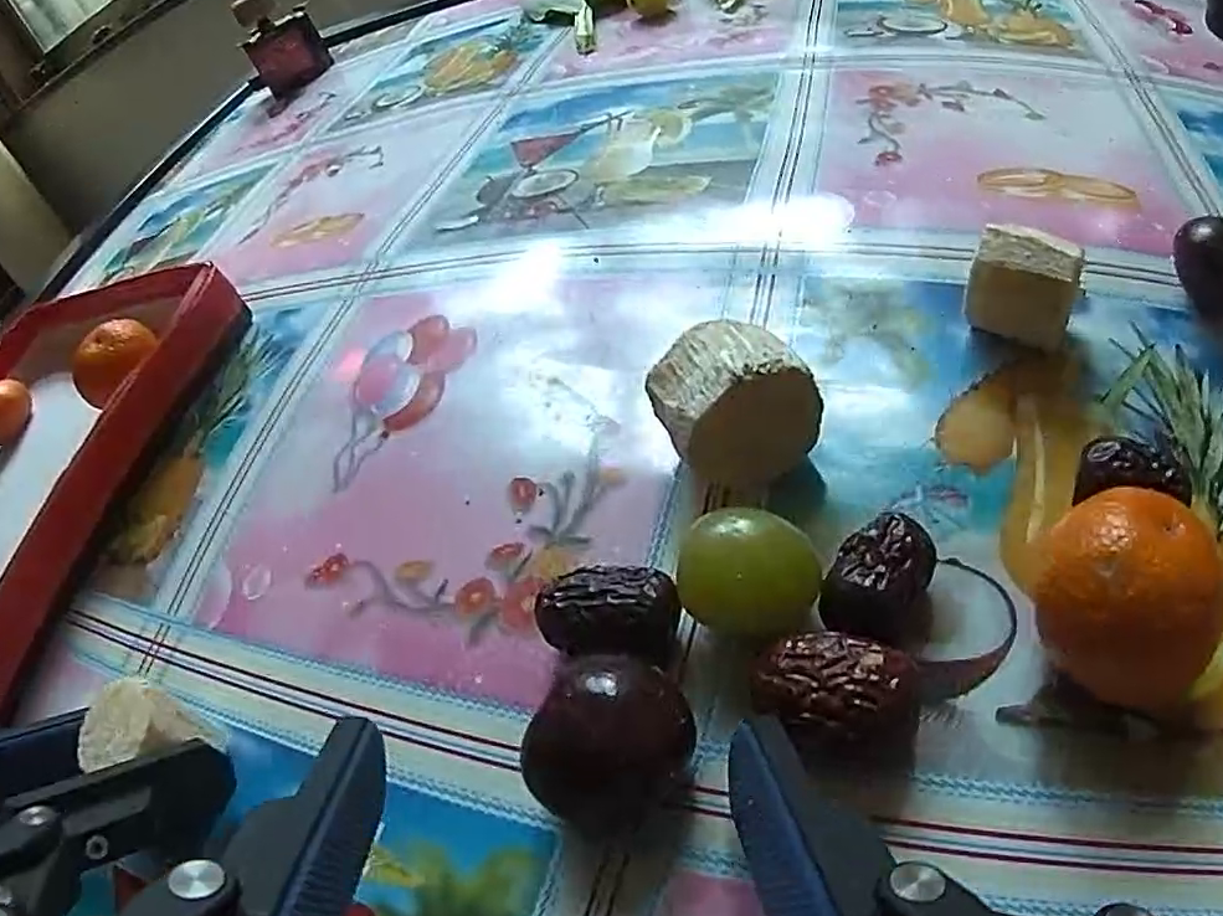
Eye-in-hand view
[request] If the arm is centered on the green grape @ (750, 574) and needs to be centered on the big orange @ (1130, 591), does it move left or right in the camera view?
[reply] Right.
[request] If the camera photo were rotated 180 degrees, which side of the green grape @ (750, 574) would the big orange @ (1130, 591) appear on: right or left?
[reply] Left.
